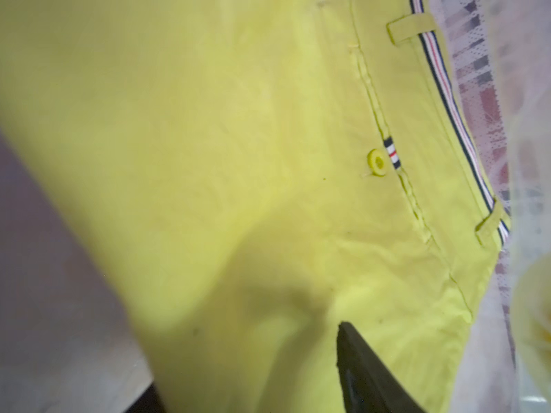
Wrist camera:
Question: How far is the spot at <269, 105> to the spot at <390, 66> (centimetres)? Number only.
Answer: 12.0

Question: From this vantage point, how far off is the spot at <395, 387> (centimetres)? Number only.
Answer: 6.3

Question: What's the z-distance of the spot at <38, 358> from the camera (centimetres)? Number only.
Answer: 9.9

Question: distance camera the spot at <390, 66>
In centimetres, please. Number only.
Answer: 16.4

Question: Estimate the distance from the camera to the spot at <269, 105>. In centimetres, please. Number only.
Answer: 9.7

